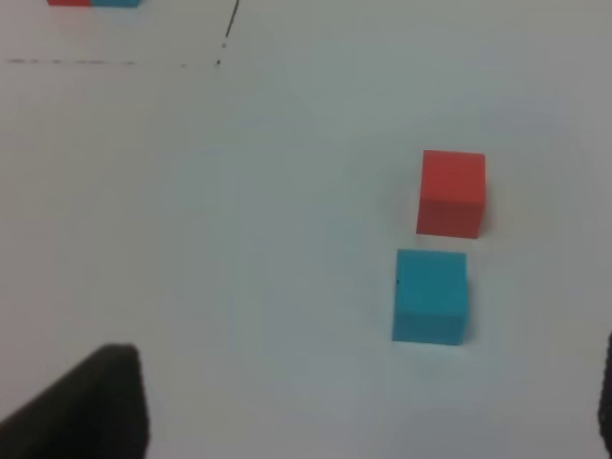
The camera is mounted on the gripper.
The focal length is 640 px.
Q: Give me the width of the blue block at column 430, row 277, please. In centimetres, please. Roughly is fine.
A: 4
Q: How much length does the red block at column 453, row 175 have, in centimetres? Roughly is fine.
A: 5
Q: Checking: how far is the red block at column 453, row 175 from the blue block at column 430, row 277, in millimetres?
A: 72
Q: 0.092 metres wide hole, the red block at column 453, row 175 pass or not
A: yes
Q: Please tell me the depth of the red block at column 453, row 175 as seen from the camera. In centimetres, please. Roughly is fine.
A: 39
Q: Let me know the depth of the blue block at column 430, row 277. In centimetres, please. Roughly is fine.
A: 36
